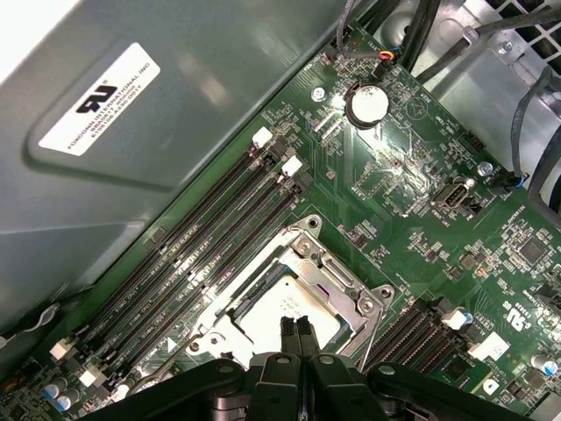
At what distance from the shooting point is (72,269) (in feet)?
0.543

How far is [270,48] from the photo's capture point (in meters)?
0.139

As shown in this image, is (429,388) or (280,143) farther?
(280,143)

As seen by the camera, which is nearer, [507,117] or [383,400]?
[383,400]

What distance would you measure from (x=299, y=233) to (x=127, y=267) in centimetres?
9.7

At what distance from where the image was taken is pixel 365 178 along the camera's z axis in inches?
7.63

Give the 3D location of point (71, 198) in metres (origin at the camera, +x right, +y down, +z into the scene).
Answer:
(-0.061, -0.005, 0.102)

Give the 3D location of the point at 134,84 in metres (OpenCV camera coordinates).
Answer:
(-0.035, -0.032, 0.084)

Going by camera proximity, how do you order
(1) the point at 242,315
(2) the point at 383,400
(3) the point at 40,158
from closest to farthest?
(3) the point at 40,158 → (2) the point at 383,400 → (1) the point at 242,315

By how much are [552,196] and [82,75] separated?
241 millimetres

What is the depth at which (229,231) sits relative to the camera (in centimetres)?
19.2

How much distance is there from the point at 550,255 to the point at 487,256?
0.121ft

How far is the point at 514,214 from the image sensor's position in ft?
0.642

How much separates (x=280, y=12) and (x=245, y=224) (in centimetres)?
10.5

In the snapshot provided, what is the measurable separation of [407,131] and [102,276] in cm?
19.0

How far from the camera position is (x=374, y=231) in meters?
0.195

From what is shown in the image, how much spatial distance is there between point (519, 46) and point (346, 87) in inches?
4.28

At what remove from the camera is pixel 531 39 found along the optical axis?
0.197m

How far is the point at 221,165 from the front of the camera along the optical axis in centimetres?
19.3

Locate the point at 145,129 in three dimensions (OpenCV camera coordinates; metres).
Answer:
(-0.041, -0.027, 0.106)

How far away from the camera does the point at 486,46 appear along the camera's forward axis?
0.207m

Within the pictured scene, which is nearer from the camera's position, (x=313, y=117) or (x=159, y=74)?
(x=159, y=74)

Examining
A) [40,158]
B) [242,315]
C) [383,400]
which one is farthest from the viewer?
[242,315]
